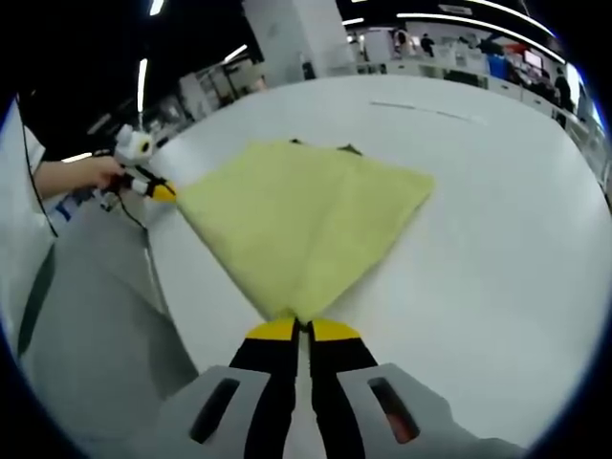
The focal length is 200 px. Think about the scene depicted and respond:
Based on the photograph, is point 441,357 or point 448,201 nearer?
point 441,357

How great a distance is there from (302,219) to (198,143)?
0.73 metres

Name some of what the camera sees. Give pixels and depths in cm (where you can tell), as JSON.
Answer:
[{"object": "folded yellow cloth garment", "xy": [301, 225], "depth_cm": 18.3}, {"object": "white round table", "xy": [497, 268]}]

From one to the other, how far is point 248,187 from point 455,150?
0.30 meters

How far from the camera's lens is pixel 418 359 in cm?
9.2

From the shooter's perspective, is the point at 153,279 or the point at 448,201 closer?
the point at 448,201

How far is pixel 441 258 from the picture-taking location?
5.18 inches

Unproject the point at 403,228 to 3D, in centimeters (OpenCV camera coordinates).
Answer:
(8.7, -0.1, 16.2)

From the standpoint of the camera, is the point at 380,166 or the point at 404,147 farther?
the point at 404,147

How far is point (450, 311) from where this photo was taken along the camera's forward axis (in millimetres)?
104

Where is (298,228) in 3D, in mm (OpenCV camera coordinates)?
(-4, -1, 181)

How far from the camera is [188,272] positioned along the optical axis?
8.12 inches

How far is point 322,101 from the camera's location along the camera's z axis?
0.54 meters

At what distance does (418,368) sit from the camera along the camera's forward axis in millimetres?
88

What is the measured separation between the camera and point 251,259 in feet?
0.56

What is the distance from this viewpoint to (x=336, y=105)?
1.566ft

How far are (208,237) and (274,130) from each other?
1.123 feet

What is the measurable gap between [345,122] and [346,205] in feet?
0.87
